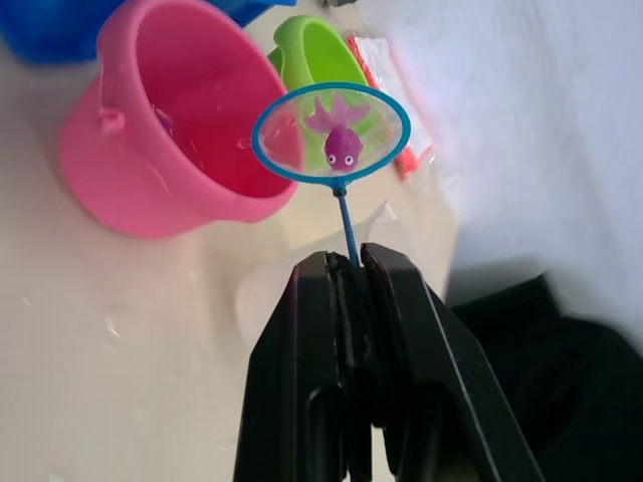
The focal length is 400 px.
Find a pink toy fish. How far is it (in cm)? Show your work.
Location: (343, 148)
Endpoints: (304, 121), (358, 139)
Size in pixels = √((358 - 304)² + (139 - 121)²) = 57 px
True size ≈ 2.8 cm
Depth = focal length × true size / size in pixels = 400 × 2.8 / 57 = 19.6 cm
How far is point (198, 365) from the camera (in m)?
0.231
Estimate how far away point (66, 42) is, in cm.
20.2
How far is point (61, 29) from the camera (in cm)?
19.6
